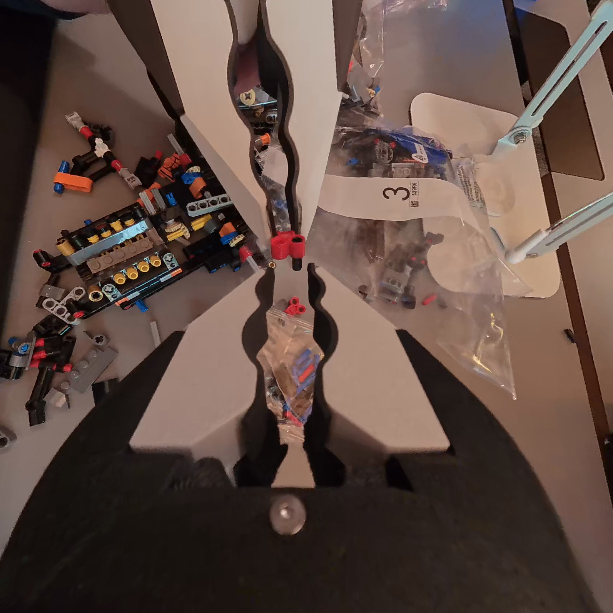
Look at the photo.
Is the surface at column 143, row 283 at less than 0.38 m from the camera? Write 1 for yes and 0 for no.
1
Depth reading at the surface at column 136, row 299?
0.209 m.
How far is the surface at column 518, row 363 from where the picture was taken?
0.315 m.
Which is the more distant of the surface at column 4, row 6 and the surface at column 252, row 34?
The surface at column 4, row 6.
